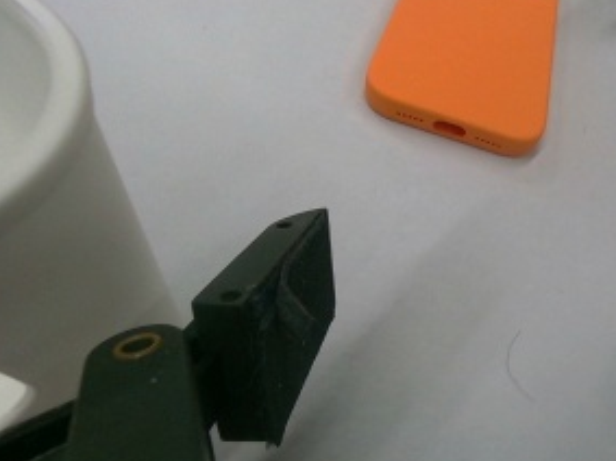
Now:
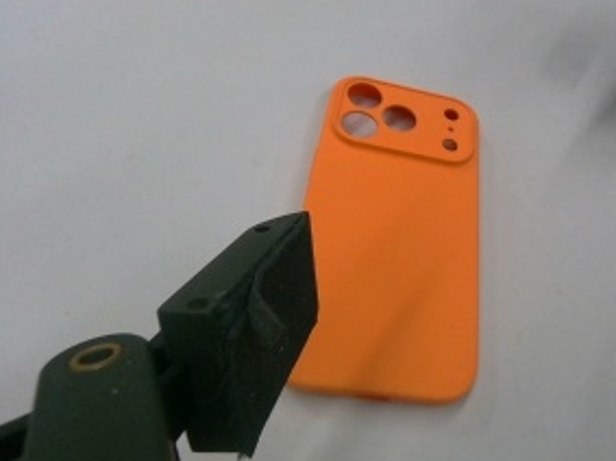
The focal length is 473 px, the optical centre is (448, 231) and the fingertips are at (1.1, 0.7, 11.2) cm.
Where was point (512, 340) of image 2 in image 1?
[578, 130]
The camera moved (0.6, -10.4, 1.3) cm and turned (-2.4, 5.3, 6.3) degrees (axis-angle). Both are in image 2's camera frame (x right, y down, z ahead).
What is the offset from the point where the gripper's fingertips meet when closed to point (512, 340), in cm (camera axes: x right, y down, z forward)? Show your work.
Same point in image 1: (578, 130)
Lens distortion: small
Without the rotation = (578, 130) rotated by (2.4, -5.3, -6.3) degrees = (520, 100)
Parallax in y = 100 − 340 = -240 px
Pixels from centre = 100 − 231 = -131 px
Depth = (focal length × move down − pixels from centre × move ahead) / parallax = (473 × (-10.4) − (-131) × 1.3) / (-240) = (-4919.2 − (-170.3)) / (-240) = -4748.9 / (-240) = 19.8 cm
Right of the camera = (x − centre x) × depth / focal length = (512 − 448) × 19.8 / 473 = 2.7 cm
Down from the camera = (y − centre y) × depth / focal length = (340 − 231) × 19.8 / 473 = 4.6 cm
Offset = (right, down, depth) − fingertips = (2.7, 4.6, 19.8) − (1.1, 0.7, 11.2) = (1.6, 3.9, 8.6) cm
If I closed now, would that point be between the fingertips? no
